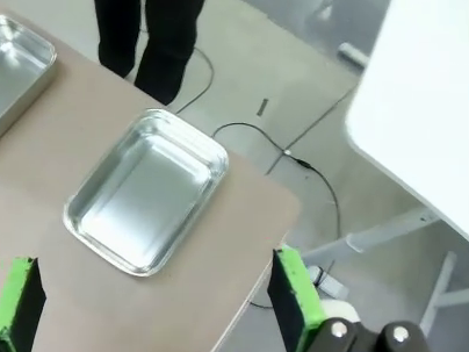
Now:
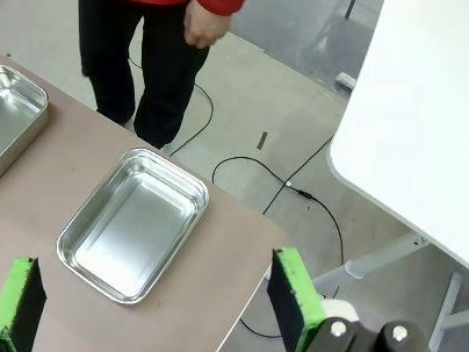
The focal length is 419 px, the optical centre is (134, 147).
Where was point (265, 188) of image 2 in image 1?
[263, 156]
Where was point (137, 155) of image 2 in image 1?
[151, 115]
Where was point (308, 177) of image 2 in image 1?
[307, 146]
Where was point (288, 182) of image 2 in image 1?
[287, 151]
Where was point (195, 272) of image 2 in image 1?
[210, 243]
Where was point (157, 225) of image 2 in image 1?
[170, 192]
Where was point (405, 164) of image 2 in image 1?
[422, 139]
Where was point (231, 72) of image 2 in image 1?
[233, 36]
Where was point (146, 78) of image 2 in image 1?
[150, 38]
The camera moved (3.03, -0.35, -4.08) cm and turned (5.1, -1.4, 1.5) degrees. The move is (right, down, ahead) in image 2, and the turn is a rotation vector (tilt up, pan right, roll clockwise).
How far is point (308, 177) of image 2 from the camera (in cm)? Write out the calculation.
Match in image 1: (307, 146)
Lens distortion: too large to triangulate
Estimated depth ~ 155.3 cm
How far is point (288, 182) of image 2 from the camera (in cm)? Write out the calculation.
Match in image 1: (287, 151)
Lens distortion: too large to triangulate
Estimated depth ~ 154.3 cm
